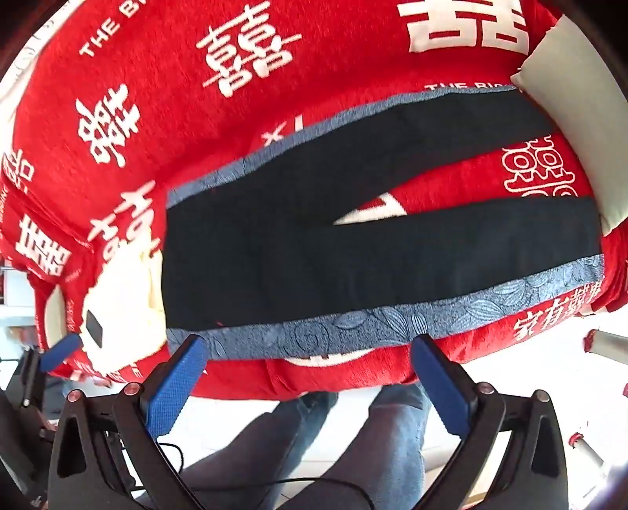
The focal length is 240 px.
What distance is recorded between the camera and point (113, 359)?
1.592 ft

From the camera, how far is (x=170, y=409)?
0.073 m

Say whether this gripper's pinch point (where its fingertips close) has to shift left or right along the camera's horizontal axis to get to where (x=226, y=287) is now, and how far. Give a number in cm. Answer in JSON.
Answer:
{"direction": "left", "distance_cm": 13.0}

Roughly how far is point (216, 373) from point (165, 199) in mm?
412

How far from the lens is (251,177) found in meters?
0.406

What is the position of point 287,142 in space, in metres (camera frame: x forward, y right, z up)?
(0.388, -0.038, 0.222)

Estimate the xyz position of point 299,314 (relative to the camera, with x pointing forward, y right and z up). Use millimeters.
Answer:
(324, -12, -64)

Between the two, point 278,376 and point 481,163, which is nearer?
point 481,163

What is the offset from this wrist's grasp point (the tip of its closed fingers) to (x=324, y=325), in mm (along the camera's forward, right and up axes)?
(183, 19, -39)

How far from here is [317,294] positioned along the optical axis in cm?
31.5

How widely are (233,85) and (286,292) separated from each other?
362mm

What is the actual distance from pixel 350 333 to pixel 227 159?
0.421 metres

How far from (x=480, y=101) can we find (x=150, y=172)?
2.294 ft

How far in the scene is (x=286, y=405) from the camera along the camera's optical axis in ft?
1.535

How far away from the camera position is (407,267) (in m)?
0.275

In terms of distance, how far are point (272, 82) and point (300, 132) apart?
0.109 metres

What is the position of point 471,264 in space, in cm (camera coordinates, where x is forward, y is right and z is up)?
(24.8, 19.9, 0.4)

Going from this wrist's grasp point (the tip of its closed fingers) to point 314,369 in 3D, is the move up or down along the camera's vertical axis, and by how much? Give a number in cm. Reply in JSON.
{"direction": "down", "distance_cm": 11.7}

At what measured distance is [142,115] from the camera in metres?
0.322

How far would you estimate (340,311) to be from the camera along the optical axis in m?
0.303

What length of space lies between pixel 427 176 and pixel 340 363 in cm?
29.0

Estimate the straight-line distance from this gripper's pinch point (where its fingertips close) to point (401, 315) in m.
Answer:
0.184

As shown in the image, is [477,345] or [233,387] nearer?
[477,345]

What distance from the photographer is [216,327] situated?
0.367 m
